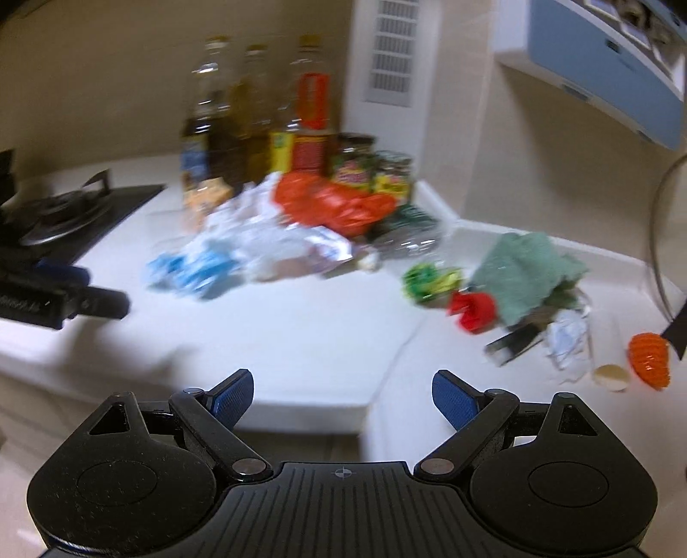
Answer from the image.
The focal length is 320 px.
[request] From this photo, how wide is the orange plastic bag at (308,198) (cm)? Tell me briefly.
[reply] Close to 5.0 cm.
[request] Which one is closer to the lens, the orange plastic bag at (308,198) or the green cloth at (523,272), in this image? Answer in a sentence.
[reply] Pretty sure it's the green cloth.
